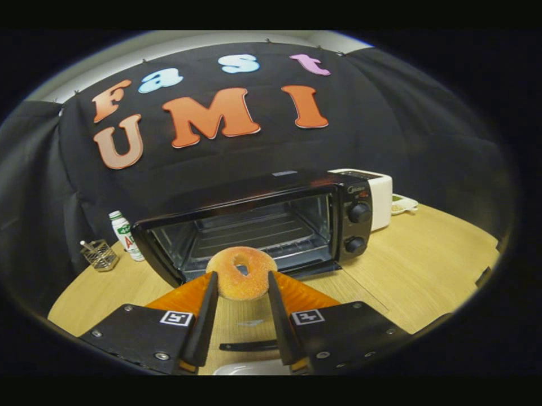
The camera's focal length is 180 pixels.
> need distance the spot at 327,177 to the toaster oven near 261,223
About 9.0 inches.
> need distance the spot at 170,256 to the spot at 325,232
About 10.6 inches.
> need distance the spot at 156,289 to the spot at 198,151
About 23.5 inches.
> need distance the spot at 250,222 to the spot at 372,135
About 30.2 inches.
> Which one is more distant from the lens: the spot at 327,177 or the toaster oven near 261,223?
The toaster oven near 261,223.
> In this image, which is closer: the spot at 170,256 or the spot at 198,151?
The spot at 170,256.
